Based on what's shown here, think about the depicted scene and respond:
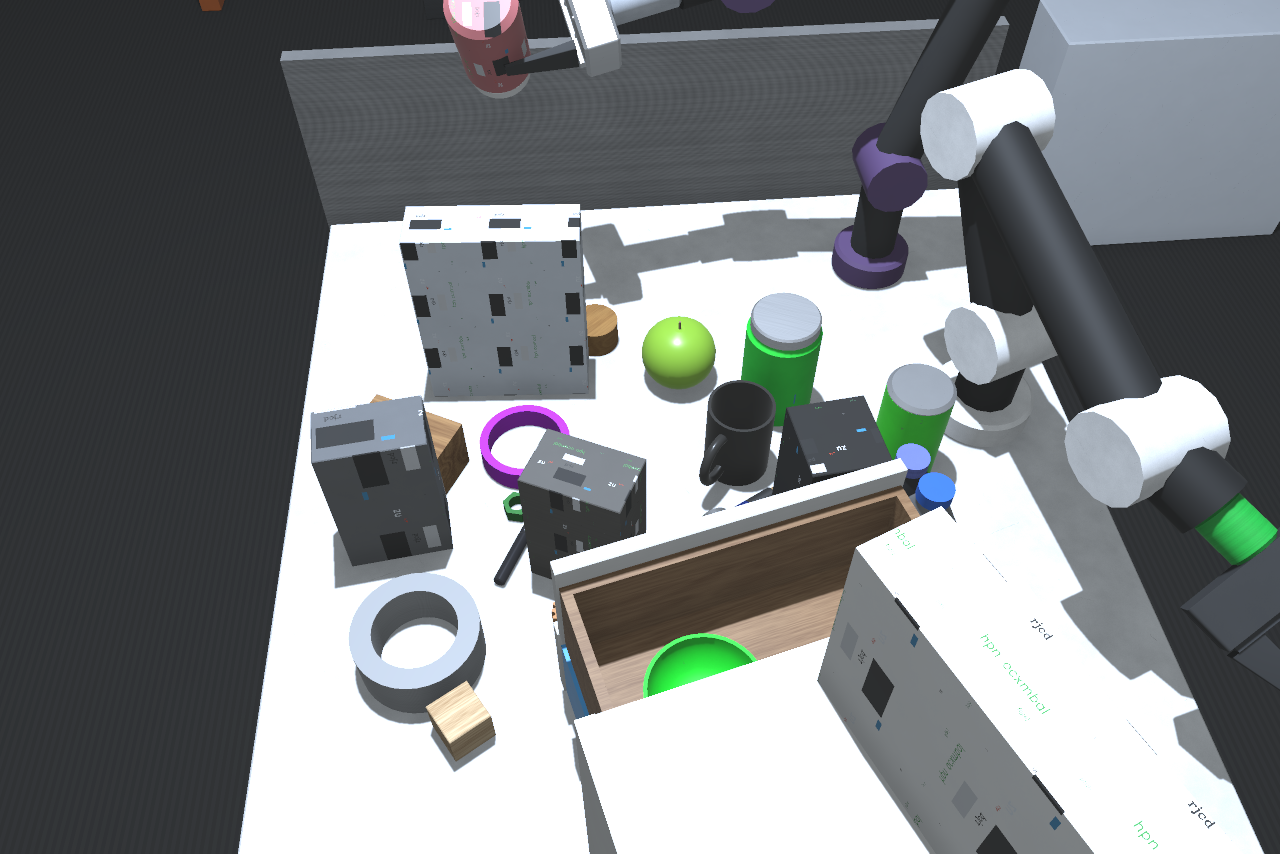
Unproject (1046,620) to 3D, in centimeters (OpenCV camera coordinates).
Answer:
(26.8, 12.7, 69.3)

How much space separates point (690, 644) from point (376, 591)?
0.317m

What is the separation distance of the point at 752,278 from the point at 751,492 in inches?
12.59

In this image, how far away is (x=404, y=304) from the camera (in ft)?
4.089

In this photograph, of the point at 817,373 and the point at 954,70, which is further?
the point at 817,373

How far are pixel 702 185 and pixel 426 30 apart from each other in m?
2.295

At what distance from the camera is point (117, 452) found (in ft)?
7.399

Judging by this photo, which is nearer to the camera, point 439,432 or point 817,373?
point 439,432

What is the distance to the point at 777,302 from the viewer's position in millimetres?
1058

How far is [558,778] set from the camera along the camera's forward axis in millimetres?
885

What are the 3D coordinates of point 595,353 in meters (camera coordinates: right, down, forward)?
(-0.050, -0.083, 1.188)

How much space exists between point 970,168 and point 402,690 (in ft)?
2.214

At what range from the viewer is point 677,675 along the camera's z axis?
788 millimetres

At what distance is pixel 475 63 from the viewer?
99.0 centimetres

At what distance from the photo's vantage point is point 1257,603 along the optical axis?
0.782 meters

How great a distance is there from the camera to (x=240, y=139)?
2.964 metres

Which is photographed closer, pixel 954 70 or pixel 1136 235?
pixel 954 70
